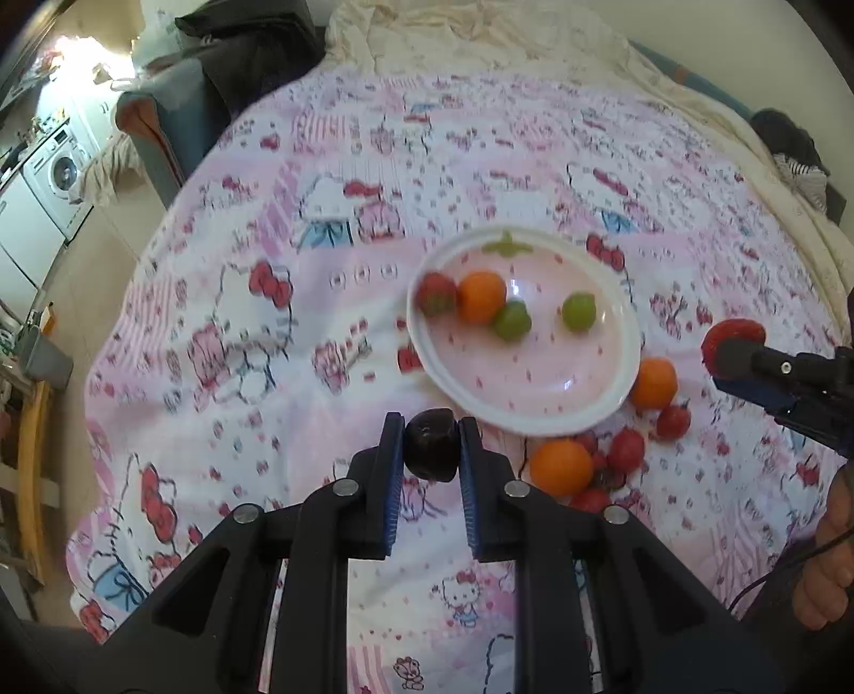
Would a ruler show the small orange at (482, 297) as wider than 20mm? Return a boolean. true
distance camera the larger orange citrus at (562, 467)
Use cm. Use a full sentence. The estimated depth of the larger orange citrus at (562, 467) from the camera is 18.2cm.
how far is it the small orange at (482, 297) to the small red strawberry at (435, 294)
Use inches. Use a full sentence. The vector from the small orange at (482, 297) to the small red strawberry at (435, 294) has a length of 1.4in.
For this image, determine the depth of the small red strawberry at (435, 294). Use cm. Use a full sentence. In camera coordinates, the small red strawberry at (435, 294) has a depth of 23.5cm.
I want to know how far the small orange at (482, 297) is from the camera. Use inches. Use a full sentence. Measured from the camera, the small orange at (482, 297) is 9.6in away.
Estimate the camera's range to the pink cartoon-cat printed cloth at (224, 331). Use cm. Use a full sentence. The z-distance from the camera to the pink cartoon-cat printed cloth at (224, 331) is 23.2cm.
